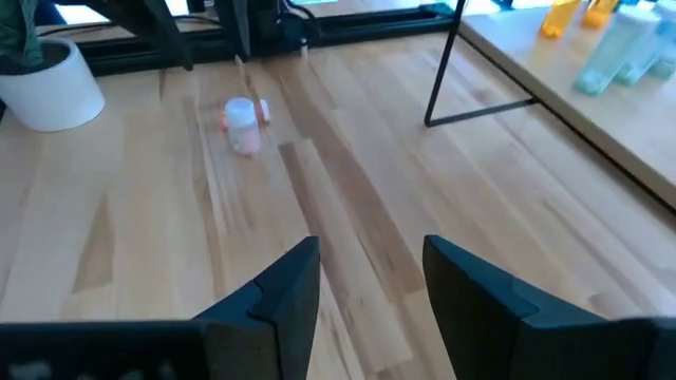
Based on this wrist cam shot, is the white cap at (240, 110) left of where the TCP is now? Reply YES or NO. YES
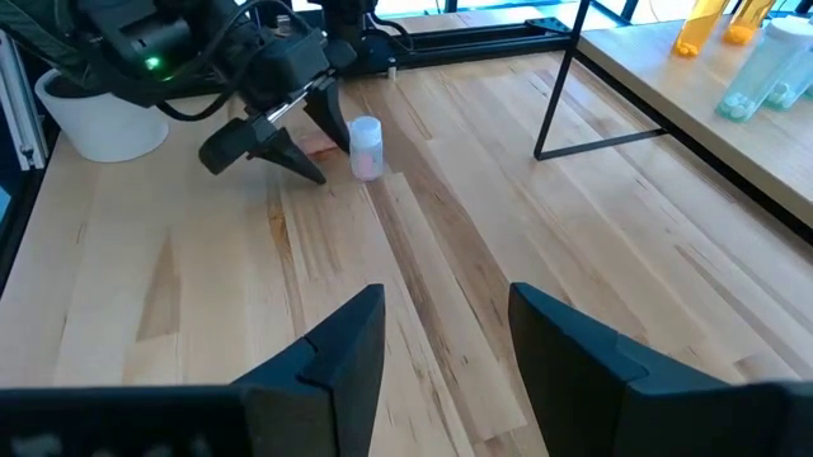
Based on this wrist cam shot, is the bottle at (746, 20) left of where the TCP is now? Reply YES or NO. NO
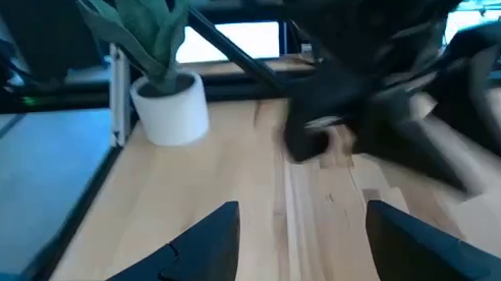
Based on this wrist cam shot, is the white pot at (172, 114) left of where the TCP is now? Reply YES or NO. YES
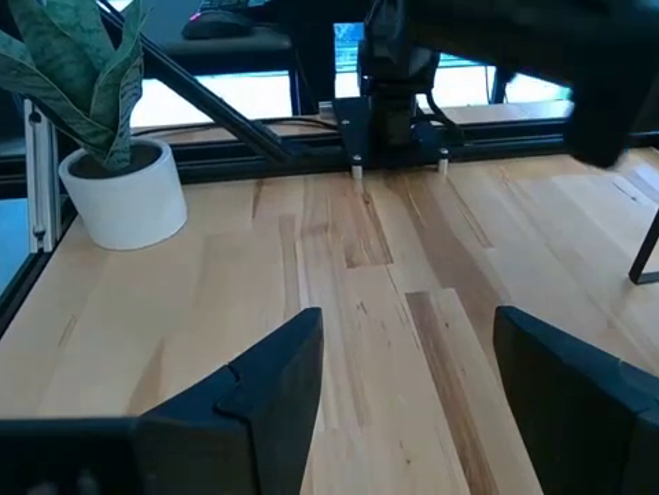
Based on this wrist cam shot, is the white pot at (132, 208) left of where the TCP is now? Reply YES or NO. YES
